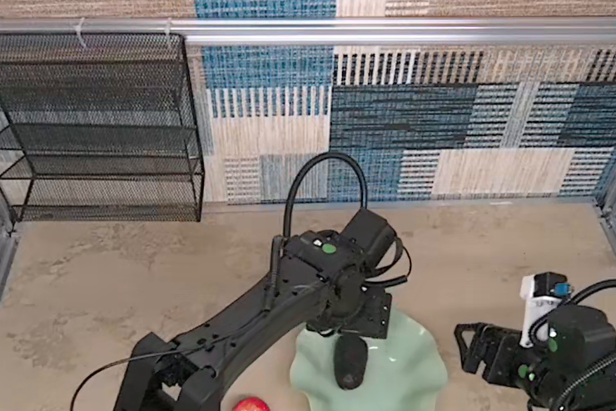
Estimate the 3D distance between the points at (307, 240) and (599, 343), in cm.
31.9
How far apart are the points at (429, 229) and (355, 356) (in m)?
0.346
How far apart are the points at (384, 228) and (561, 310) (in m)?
0.221
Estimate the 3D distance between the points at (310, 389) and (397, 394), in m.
0.136
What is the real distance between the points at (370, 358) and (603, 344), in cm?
41.7
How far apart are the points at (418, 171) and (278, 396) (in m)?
0.530
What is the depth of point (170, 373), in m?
0.611
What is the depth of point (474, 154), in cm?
119.4
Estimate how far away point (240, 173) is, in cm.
121.4
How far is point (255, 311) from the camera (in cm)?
62.2
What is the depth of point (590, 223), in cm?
121.0
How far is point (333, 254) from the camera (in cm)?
69.5
